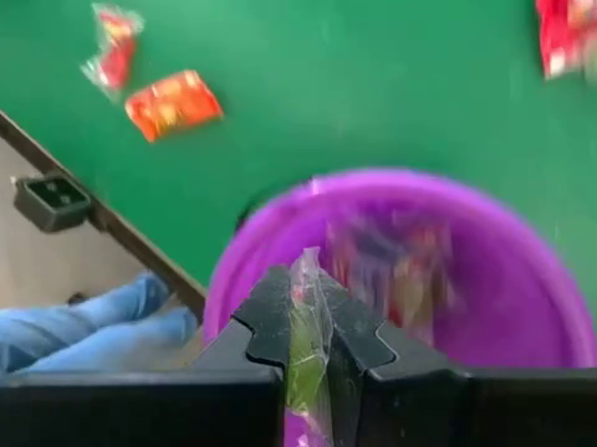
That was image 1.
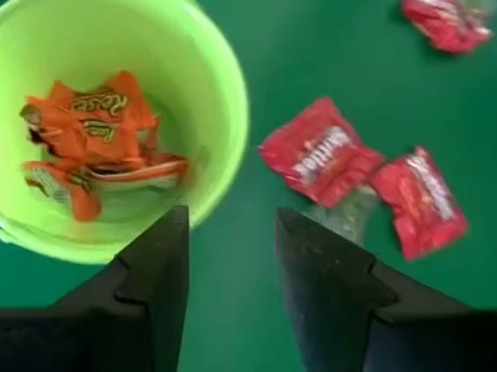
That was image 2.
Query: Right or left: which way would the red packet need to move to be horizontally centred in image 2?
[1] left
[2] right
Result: [1]
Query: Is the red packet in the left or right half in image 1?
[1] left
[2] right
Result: [1]
